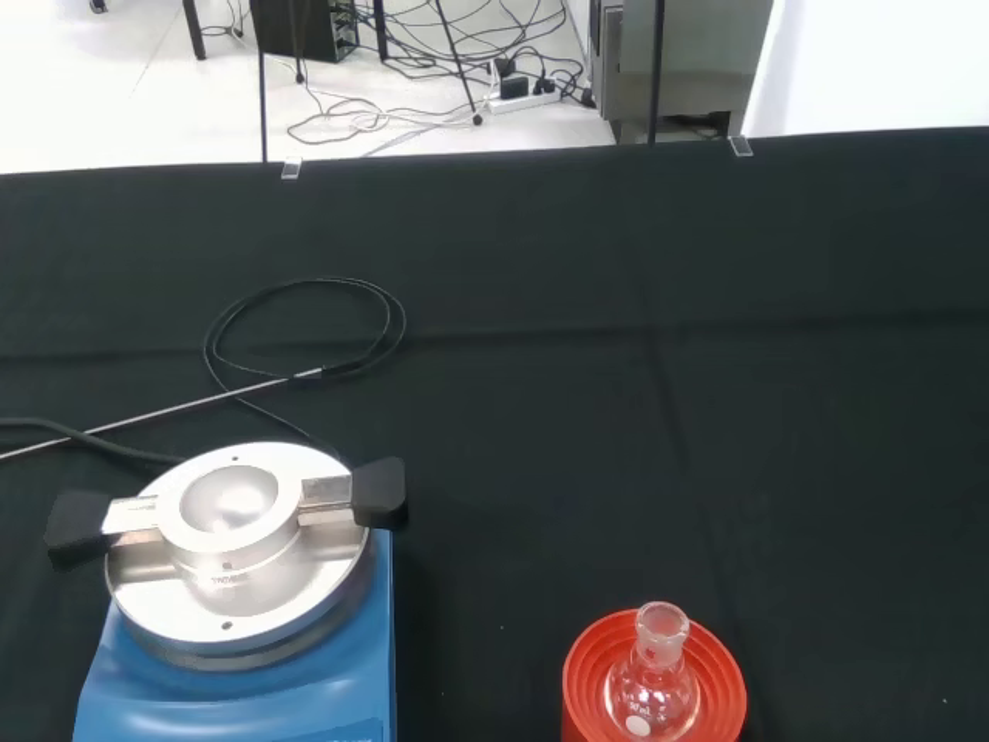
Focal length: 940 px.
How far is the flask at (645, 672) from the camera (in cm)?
49.4
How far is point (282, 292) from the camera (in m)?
0.858
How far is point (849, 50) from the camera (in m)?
1.641
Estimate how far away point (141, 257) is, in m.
0.905
